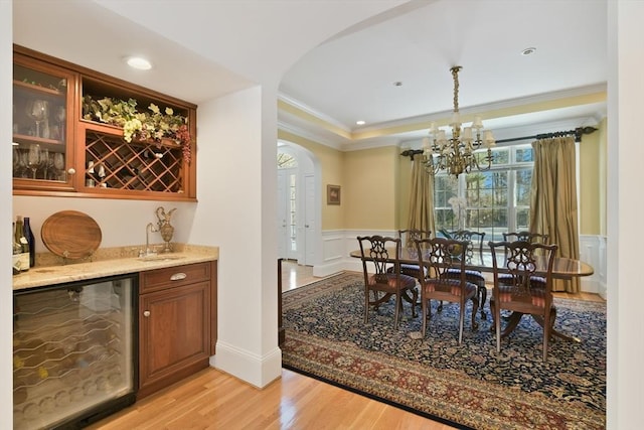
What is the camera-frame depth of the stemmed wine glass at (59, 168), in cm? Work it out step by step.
Edges: (58, 152), (60, 180)
Physical size across the view ≈ 17.8 cm
Size in pixels = √((60 − 58)² + (180 − 152)²) = 28 px
Focal length ≈ 300 px
Distance from the camera = focal length × physical size ÷ size in pixels = 300 × 17.8 ÷ 28 = 190.7 cm
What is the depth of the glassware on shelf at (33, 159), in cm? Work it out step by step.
Edges: (34, 143), (34, 178)
Physical size across the view ≈ 21.0 cm
Size in pixels = 178 − 143 = 35 px
Distance from the camera = focal length × physical size ÷ size in pixels = 300 × 21.0 ÷ 35 = 180.0 cm
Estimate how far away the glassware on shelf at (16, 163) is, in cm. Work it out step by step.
Edges: (16, 144), (15, 177)
Physical size across the view ≈ 18.9 cm
Size in pixels = √((16 − 15)² + (177 − 144)²) = 33 px
Distance from the camera = focal length × physical size ÷ size in pixels = 300 × 18.9 ÷ 33 = 171.8 cm
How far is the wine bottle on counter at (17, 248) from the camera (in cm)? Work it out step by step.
Edges: (15, 221), (15, 274)
Physical size across the view ≈ 30.1 cm
Size in pixels = 274 − 221 = 53 px
Distance from the camera = focal length × physical size ÷ size in pixels = 300 × 30.1 ÷ 53 = 170.4 cm
